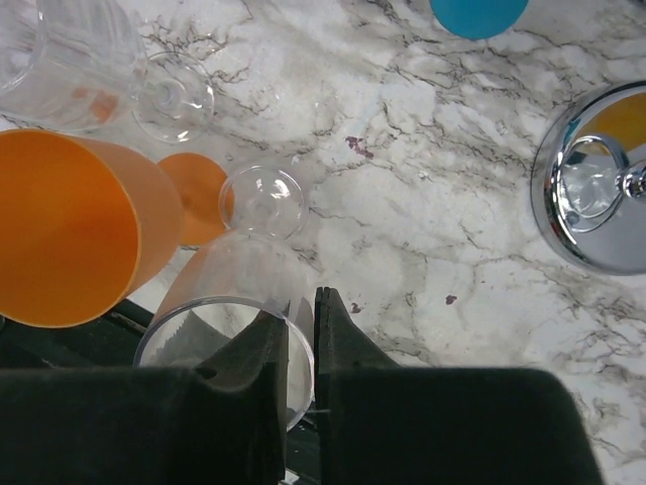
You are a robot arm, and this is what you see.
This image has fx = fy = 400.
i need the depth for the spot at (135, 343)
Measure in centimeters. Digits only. 34.7
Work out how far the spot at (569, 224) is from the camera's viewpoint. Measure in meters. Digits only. 0.297
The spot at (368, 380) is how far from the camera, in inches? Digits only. 1.3
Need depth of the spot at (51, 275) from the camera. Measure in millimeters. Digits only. 190
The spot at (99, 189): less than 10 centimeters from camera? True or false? False
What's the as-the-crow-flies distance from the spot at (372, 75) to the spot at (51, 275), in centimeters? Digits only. 24.8
